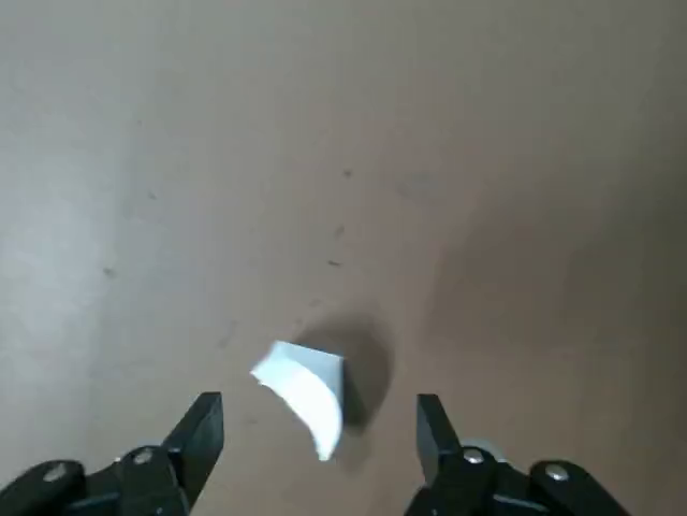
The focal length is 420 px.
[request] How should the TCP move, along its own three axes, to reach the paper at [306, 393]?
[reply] left 0.014m, down 0.032m and forward 0.080m
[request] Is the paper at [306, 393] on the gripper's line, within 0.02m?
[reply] no
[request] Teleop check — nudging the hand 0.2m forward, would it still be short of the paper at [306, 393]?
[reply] no
